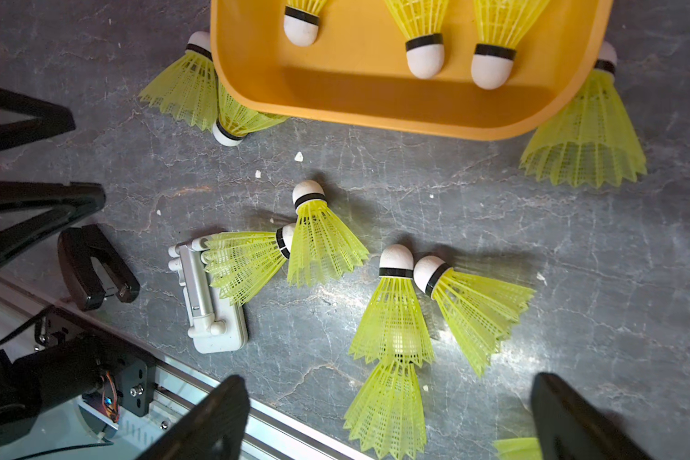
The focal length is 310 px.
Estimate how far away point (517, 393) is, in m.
0.232
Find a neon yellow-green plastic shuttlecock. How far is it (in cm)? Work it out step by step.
Location: (386, 412)
Opposite edges: (345, 420), (422, 406)
Size in the image = √((422 - 345)² + (420 - 406)²) = 78 px
Actual size ≈ 5.8 cm
Distance from the camera = focal length · actual size / size in the image = 310 · 5.8 / 78 = 23.1 cm
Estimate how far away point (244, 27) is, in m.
0.237
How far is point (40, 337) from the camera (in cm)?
40.9
